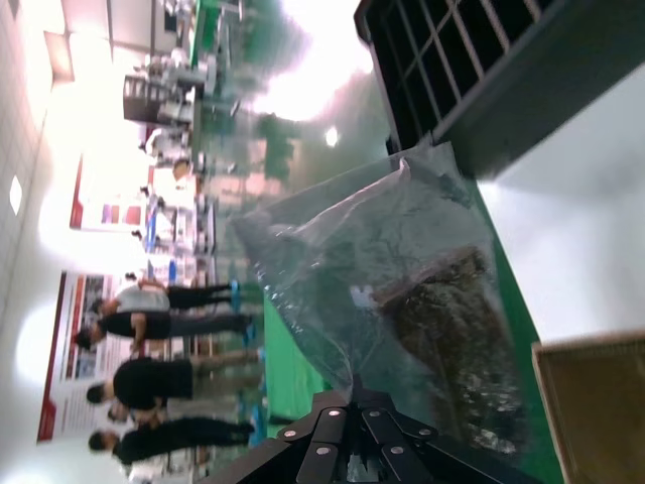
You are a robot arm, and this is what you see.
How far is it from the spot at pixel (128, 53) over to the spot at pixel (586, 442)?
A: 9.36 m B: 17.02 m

A

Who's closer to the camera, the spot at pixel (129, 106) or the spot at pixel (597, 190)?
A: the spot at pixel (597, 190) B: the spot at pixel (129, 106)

A

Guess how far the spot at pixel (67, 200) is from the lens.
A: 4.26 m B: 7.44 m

B

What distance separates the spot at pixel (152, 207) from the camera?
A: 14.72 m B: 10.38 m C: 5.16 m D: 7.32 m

D

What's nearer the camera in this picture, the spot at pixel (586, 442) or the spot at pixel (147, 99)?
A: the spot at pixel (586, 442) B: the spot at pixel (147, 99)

A

